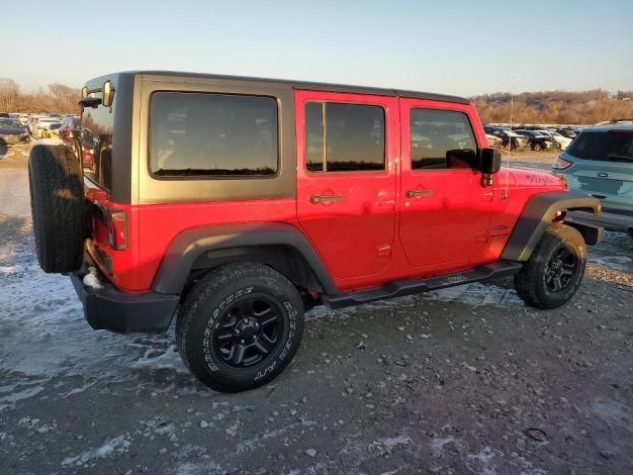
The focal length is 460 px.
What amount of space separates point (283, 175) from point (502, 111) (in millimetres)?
84744

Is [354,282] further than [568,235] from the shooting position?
No

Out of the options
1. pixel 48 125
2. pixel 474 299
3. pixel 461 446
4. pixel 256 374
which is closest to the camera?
pixel 461 446

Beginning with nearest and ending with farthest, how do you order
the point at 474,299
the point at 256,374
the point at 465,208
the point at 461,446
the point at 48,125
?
the point at 461,446 < the point at 256,374 < the point at 465,208 < the point at 474,299 < the point at 48,125

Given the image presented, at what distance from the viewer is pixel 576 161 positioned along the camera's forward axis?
6.79 meters

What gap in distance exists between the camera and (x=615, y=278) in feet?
18.0

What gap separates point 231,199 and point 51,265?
1268 millimetres

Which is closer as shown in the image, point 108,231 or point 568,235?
point 108,231

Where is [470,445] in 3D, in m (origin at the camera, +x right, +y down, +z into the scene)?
(0.86, 1.16, 2.57)

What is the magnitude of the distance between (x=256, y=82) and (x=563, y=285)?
3.59m

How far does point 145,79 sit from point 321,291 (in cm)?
177

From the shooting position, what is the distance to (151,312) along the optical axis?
2700 millimetres

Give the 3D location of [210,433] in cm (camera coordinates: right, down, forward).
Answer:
(-61, 112, 264)

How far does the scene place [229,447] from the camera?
2.53 metres

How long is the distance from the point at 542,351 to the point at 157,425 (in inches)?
116

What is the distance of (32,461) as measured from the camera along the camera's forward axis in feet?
7.75

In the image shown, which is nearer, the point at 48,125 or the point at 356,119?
the point at 356,119

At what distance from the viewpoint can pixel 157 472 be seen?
232cm

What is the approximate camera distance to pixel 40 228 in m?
2.89

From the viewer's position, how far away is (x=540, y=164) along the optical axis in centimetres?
2080

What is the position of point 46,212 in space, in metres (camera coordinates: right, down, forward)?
(-1.68, -0.15, 2.86)

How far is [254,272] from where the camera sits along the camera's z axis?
2957 mm

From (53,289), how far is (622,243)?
26.0ft
